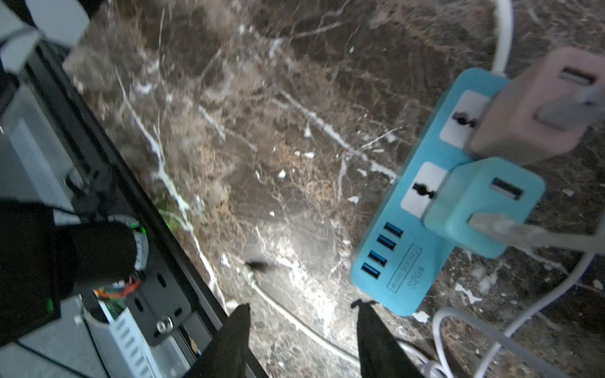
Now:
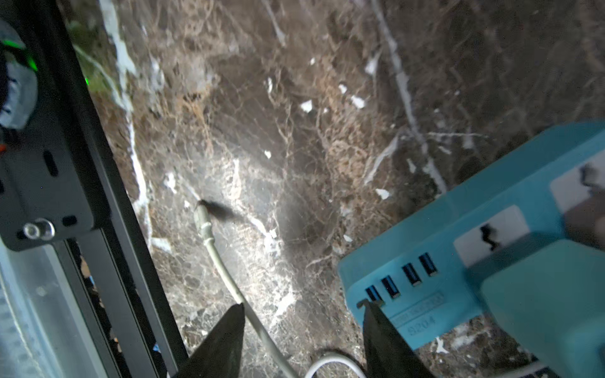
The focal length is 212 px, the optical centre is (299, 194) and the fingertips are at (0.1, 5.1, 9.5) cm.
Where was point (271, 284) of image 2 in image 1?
[311, 302]
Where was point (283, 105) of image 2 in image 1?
[269, 180]
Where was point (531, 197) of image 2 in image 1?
[433, 151]
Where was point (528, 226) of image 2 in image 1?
[444, 169]
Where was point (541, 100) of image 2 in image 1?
[422, 87]
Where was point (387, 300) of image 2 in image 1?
[380, 270]
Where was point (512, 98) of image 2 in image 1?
[402, 97]
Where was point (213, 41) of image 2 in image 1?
[221, 169]
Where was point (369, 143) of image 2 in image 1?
[328, 174]
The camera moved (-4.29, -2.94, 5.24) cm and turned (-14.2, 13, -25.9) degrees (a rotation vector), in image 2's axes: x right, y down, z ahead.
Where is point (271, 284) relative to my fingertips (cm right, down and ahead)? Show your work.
Same point in image 1: (311, 302)
Lens distortion: small
Without the rotation = (311, 302) rotated by (14.2, -13, 25.9) degrees = (230, 230)
Disparity in y = 230 - 284 = -54 px
Pixels from centre = 230 - 194 = 36 px
Depth = (focal length · move down - pixels from centre · move ahead) / disparity = (212 · (-2.94) - 36 · 5.24) / (-54) = (-623.28 - 188.64) / (-54) = -811.92 / (-54) = 15.0 cm
Right of the camera ≈ -2.0 cm
Down from the camera ≈ 5.9 cm
From the fingertips = (right, down, depth) - fingertips = (-2.0, 5.9, 15.0) - (0.1, 5.1, 9.5) = (-2.1, 0.8, 5.5) cm
Between the fingers? no
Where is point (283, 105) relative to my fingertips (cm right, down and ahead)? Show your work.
Same point in image 1: (269, 180)
Lens distortion: small
Without the rotation = (269, 180) rotated by (14.2, -13, 25.9) degrees = (239, 99)
Disparity in x = 239 - 283 = -44 px
Pixels from centre = 239 - 299 = -60 px
Depth = (focal length · move right - pixels from centre · move ahead) / disparity = (212 · (-4.29) - (-60) · 5.24) / (-44) = (-909.48 - (-314.4)) / (-44) = -595.08 / (-44) = 13.5 cm
Right of the camera ≈ -1.0 cm
Down from the camera ≈ -5.3 cm
From the fingertips = (right, down, depth) - fingertips = (-1.0, -5.3, 13.5) - (0.1, 5.1, 9.5) = (-1.1, -10.4, 4.0) cm
Between the fingers? no
